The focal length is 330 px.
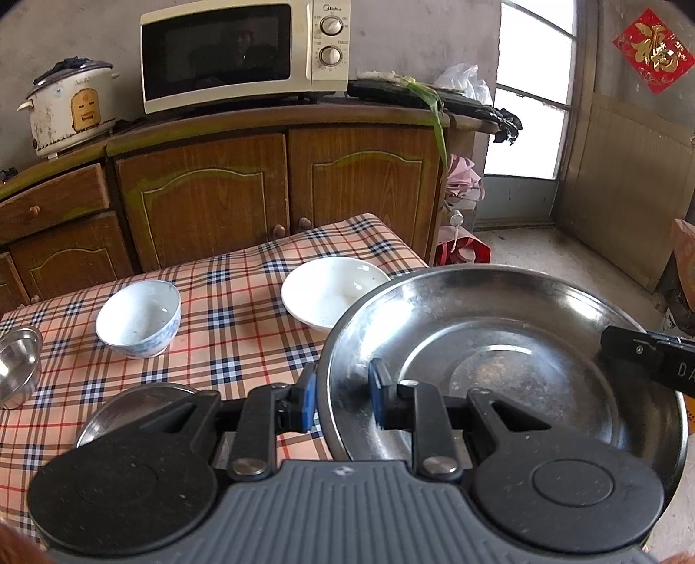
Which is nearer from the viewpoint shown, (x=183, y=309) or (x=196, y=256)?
(x=183, y=309)

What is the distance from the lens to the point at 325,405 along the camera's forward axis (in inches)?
5.03

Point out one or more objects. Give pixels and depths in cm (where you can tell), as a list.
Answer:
- microwave (243, 52): 51.4 cm
- small steel bowl (18, 367)
- rice cooker (70, 113)
- white shallow bowl (335, 289): 49.1 cm
- wooden cabinet (269, 191): 65.5 cm
- blue-patterned white bowl (139, 317): 40.6 cm

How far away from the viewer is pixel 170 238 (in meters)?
0.641

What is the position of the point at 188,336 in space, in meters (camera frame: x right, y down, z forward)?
(-0.224, 0.058, 0.419)

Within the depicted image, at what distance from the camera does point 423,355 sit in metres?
0.189

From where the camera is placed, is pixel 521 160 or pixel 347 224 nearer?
pixel 347 224

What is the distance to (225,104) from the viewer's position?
0.600 m

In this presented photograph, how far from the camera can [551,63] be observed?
1241 mm

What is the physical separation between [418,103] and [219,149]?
0.449 meters

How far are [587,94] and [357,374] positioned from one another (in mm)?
2231

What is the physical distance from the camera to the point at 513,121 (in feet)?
2.518

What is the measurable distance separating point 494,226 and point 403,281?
1791 mm

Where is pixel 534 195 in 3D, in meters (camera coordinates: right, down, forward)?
(1.204, -0.645, 1.744)

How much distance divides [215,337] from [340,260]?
21.8 centimetres

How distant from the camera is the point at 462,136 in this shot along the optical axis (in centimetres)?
113.7

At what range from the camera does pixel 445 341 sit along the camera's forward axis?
0.642 feet
